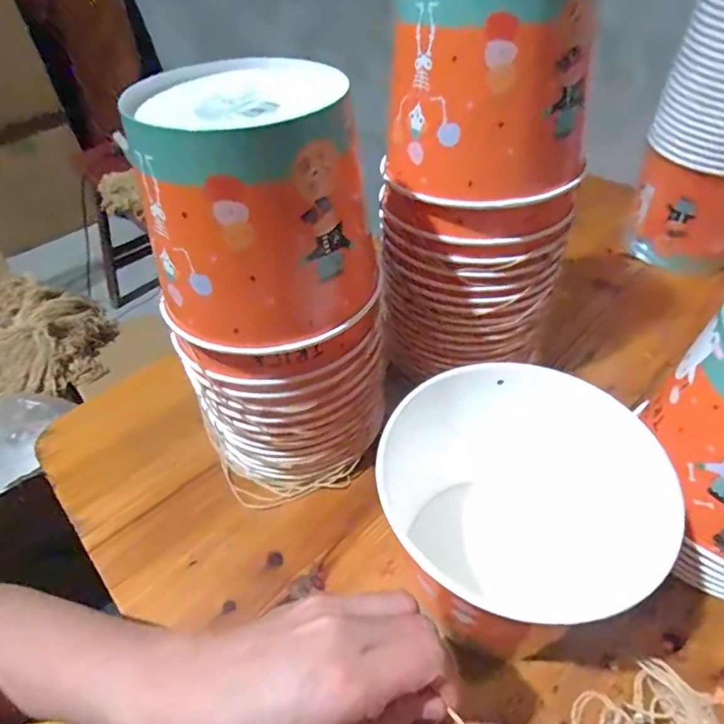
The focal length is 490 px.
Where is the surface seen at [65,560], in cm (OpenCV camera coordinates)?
(-27.9, 18.7, 46.3)

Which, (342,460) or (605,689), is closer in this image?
(605,689)

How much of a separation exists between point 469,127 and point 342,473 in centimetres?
28.9

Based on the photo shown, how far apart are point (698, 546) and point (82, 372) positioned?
0.925 meters

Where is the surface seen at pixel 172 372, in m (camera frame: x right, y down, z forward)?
(-0.204, 0.011, 0.531)

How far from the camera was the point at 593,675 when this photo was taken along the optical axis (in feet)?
1.058

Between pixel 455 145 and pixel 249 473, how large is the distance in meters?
0.315

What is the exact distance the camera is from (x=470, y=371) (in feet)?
1.130

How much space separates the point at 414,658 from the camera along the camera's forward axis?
21.5 centimetres

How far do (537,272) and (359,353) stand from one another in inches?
6.47

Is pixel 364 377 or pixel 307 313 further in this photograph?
pixel 364 377

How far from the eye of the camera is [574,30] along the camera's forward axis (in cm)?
30.1

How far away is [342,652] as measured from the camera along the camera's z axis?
21.5 cm

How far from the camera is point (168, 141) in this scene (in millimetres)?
249

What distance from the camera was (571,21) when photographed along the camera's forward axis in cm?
29.8

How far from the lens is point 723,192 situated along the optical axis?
571mm

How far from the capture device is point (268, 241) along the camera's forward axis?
0.283 m

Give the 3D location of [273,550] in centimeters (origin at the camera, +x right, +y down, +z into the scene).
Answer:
(-7.2, 15.2, 39.7)

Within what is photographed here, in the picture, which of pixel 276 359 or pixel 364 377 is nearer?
pixel 276 359

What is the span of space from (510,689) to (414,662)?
0.154m

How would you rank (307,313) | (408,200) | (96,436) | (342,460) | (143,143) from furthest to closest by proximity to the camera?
1. (96,436)
2. (342,460)
3. (408,200)
4. (307,313)
5. (143,143)

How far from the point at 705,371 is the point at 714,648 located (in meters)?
0.189

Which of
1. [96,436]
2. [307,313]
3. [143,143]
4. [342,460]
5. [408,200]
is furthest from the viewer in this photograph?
[96,436]
